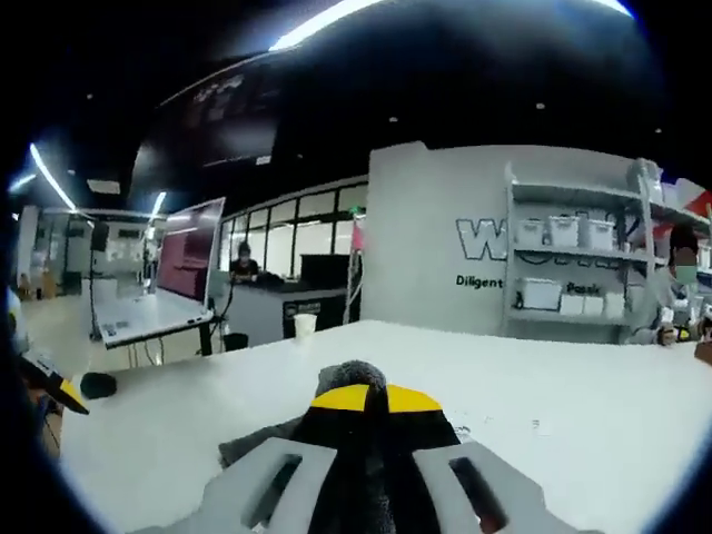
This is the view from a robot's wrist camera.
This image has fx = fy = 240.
Input: Report the point-to-point distance between the white cup at (305, 326) and pixel (403, 294).
a: 2.13 metres
b: 1.20 metres
c: 3.79 metres
Output: a
Input: If you measured from the camera, would the white cup at (305, 326) or pixel (199, 267) be closer?
a: pixel (199, 267)
b: the white cup at (305, 326)
Output: a
Input: quick q: pixel (434, 429) farther from cam than pixel (557, 270)?
a: No
b: Yes
Output: a
Input: What's the camera's distance to pixel (492, 154)?
a: 2.21 metres
b: 1.48 metres
Output: a
Input: Find out if pixel (417, 174) is farther than 3.6 metres from the camera
a: No
b: Yes
Output: a
Input: What's the camera depth reading for pixel (243, 144)?
a: 0.36 metres
b: 0.07 metres
c: 0.21 metres
d: 0.12 metres
Output: a
